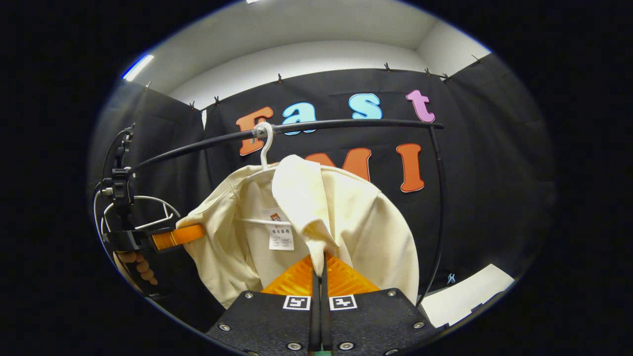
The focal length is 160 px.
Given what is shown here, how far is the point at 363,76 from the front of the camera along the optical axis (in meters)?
0.855

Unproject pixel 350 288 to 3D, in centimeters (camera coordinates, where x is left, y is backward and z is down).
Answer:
(-2.1, -7.9, 7.8)

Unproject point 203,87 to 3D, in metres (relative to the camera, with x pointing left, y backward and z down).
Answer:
(1.010, -0.867, -0.944)

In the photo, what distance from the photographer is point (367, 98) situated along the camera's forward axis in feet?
2.695

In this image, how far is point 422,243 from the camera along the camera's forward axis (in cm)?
74.9

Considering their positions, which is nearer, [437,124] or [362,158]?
[437,124]

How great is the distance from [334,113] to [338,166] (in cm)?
36.8

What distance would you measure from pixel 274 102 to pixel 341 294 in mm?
1133

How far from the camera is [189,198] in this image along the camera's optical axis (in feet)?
2.861

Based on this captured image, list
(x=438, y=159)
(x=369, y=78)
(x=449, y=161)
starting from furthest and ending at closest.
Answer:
(x=369, y=78)
(x=449, y=161)
(x=438, y=159)

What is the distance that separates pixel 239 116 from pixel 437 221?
153.7 centimetres

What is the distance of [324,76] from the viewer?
0.896 metres

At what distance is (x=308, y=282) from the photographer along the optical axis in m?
0.089

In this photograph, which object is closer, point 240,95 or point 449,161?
point 449,161

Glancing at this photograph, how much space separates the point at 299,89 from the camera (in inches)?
35.66

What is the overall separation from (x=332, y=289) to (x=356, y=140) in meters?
0.827

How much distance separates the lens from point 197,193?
89.0cm

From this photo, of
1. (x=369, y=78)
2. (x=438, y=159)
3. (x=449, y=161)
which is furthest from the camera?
(x=369, y=78)

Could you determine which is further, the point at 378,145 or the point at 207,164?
the point at 207,164

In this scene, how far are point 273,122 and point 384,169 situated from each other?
29.03 inches

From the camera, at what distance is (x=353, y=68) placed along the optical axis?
91.3 centimetres

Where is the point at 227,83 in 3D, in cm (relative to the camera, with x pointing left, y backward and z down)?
(76.6, -93.7, -95.2)

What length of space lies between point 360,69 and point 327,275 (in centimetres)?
132.9
